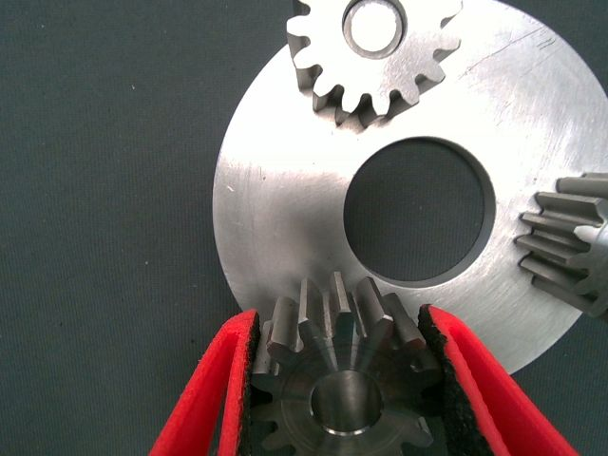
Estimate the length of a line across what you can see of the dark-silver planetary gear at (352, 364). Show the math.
Real size ≈ 4.0 cm
Edge pixels: (254, 364), (438, 364)
Size in pixels = 438 − 254 = 184 px
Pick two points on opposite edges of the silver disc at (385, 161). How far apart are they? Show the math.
Real size ≈ 10.3 cm
Edge pixels: (228, 129), (535, 193)
Size in pixels = √((535 − 228)² + (193 − 129)²) = 314 px
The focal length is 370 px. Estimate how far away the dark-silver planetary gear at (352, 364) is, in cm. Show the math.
Depth = focal length × real size ÷ size in pixels = 370 × 4.0 ÷ 184 = 8.0 cm
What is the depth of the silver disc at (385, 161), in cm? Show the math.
Depth = focal length × real size ÷ size in pixels = 370 × 10.3 ÷ 314 = 12.1 cm
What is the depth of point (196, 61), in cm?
11.8
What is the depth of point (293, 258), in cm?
12.4
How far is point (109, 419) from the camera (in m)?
0.14
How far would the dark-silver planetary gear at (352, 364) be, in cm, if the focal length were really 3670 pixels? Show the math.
Depth = focal length × real size ÷ size in pixels = 3670 × 4.0 ÷ 184 = 79.8 cm
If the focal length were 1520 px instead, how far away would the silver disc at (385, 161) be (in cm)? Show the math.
Depth = focal length × real size ÷ size in pixels = 1520 × 10.3 ÷ 314 = 49.9 cm
